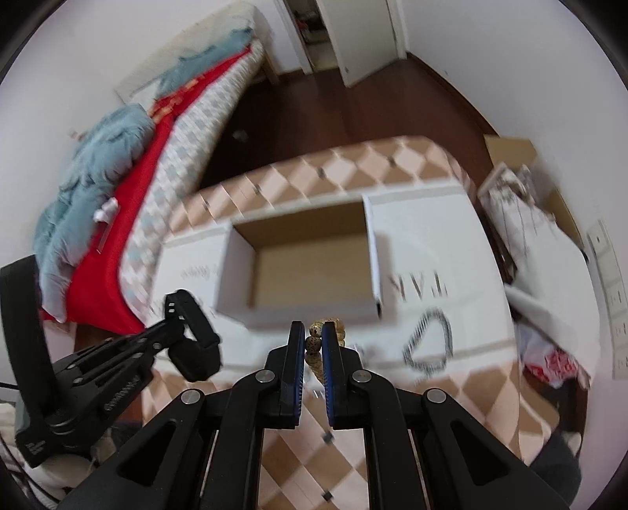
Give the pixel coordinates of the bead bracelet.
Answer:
(314, 344)

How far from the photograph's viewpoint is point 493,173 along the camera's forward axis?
556mm

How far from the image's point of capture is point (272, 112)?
4.756 ft

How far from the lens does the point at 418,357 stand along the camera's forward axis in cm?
23.6

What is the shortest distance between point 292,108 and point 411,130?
2.742 ft

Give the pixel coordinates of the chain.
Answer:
[429,343]

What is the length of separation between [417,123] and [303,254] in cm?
114.9

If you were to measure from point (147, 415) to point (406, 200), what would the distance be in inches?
22.01

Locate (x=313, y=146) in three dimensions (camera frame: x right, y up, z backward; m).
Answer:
(0.007, 0.612, -1.132)

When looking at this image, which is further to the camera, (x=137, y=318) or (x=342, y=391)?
(x=137, y=318)

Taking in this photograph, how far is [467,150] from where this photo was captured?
869 millimetres

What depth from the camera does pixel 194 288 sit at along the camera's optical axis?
0.370 metres

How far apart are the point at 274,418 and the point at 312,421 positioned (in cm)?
21.7

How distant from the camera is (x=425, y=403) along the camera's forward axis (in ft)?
0.206

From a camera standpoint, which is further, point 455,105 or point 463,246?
point 455,105

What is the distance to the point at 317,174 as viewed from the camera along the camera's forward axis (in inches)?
15.43

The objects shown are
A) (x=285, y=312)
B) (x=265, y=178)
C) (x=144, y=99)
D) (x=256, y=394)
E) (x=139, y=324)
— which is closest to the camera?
(x=256, y=394)

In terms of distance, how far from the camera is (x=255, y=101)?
1.644m

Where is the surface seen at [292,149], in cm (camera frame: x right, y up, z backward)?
(-10.3, 61.8, -117.0)
